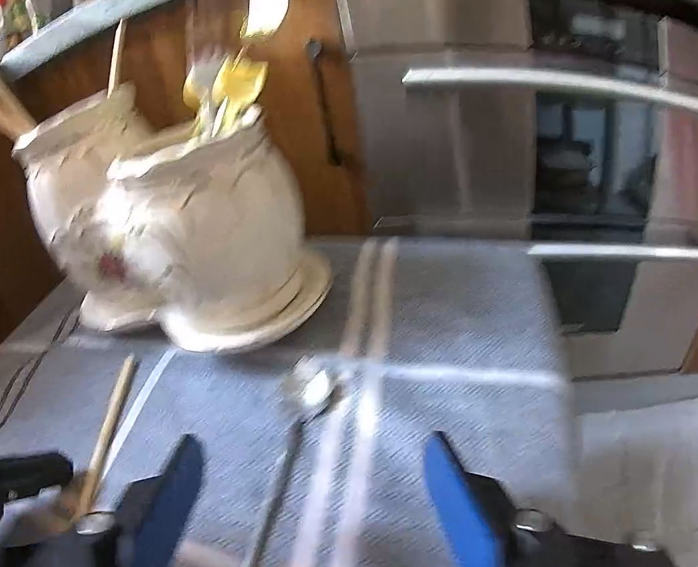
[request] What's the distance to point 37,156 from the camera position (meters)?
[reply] Around 0.17 m.
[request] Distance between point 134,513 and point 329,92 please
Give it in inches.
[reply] Around 17 in.
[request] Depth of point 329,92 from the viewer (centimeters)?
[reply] Around 42 cm.
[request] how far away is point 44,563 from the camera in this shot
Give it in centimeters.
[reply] Around 5 cm.
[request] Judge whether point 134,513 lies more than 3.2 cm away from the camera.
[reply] Yes.
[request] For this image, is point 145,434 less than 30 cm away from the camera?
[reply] Yes.
